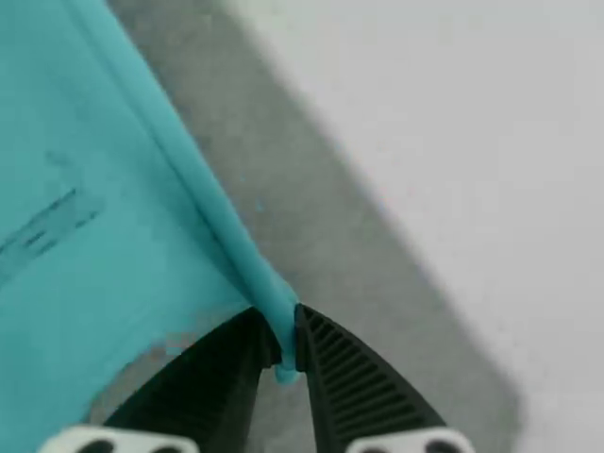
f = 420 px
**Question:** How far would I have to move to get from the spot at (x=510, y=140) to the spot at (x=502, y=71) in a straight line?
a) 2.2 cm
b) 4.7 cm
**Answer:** b

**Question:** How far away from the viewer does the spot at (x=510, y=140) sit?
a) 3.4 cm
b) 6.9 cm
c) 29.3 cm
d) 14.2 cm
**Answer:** c

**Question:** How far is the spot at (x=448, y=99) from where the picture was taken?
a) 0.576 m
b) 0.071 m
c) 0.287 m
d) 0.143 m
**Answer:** c

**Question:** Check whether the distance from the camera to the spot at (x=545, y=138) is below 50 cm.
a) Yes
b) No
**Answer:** a

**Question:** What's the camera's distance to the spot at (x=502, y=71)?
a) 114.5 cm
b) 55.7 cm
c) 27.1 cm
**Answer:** c

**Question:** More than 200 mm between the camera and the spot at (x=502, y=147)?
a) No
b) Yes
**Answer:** b

